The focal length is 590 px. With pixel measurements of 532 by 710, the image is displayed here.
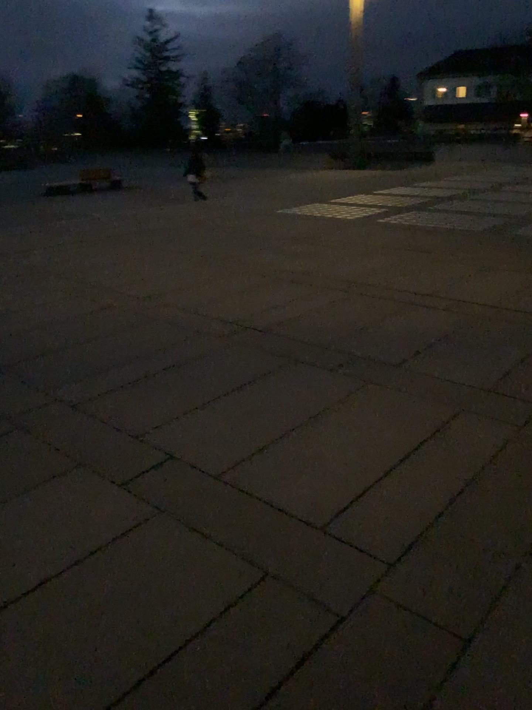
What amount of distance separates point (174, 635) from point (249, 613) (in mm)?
312

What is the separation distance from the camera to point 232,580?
8.57ft

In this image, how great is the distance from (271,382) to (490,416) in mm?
1603

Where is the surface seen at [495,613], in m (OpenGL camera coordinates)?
(0.94, -1.08, -2.39)

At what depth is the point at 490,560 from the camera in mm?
2686

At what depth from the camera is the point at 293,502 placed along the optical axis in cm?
315

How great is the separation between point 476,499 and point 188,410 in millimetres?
2005

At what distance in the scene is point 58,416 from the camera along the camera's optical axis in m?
4.15

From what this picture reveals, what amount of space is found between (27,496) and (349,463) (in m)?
1.82

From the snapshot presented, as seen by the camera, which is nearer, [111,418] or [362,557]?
[362,557]

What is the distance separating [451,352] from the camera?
4.99m

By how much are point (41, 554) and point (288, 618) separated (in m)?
1.22

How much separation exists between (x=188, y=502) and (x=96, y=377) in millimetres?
1938

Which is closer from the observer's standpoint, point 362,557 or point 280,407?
point 362,557

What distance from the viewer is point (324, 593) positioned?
8.28 feet

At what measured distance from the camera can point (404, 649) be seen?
88.6 inches

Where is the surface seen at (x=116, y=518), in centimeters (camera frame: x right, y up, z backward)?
(-76, -88, -304)

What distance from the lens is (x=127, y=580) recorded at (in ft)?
8.61

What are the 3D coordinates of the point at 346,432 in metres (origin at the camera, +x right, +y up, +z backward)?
(0.53, -0.56, -3.85)

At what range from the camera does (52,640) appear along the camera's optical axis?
7.62ft
